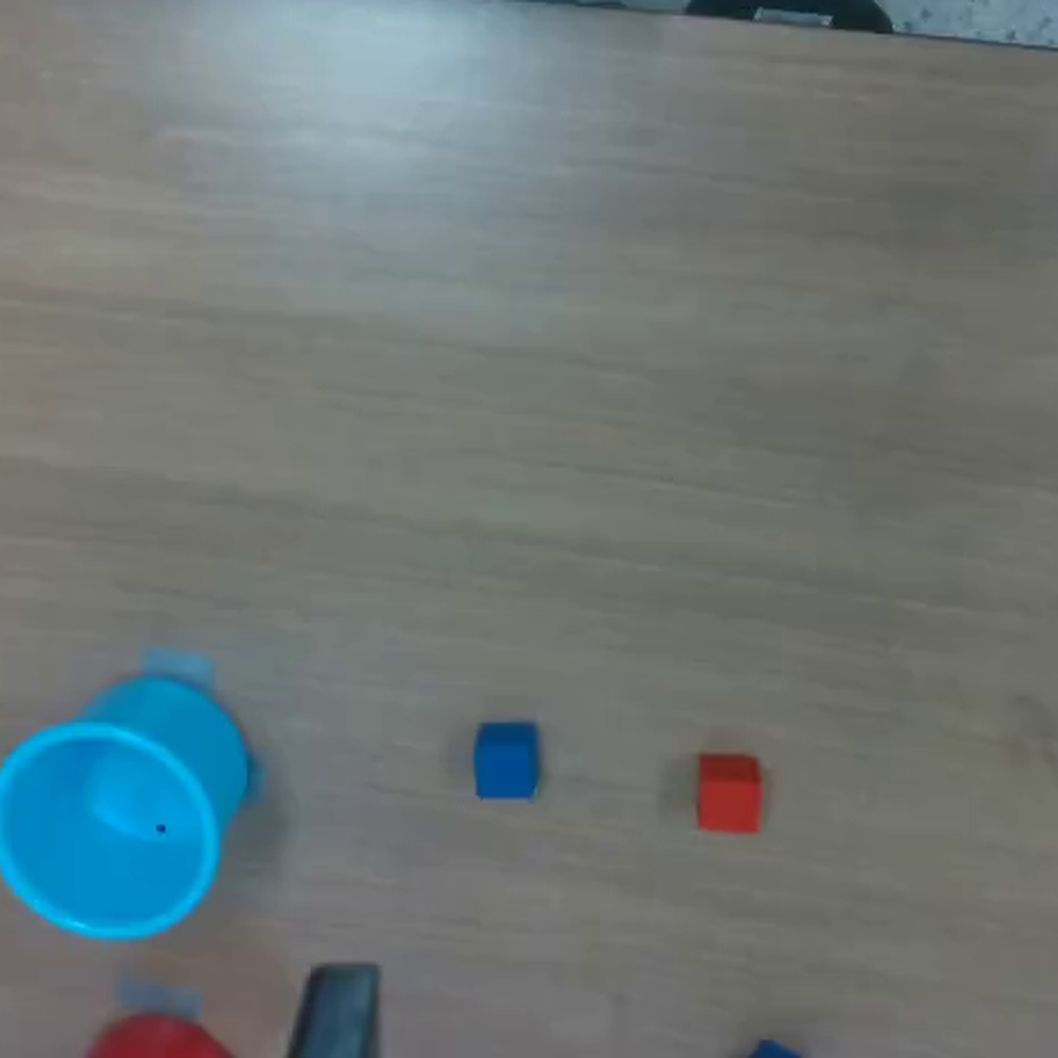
Splitting the image down the middle, would the right piece hold more or less of the blue bin located at (112,807) than the left piece? Format: JSON
Answer: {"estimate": "less"}
If a lid made to fit the blue cube located at (508,762) were put over the blue bin located at (112,807), would it be too small? Format: JSON
Answer: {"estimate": "yes"}
Which one would be too big for the other's tight-fitting case, the blue bin located at (112,807) or the blue cube located at (508,762)? Format: JSON
Answer: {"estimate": "the blue bin"}
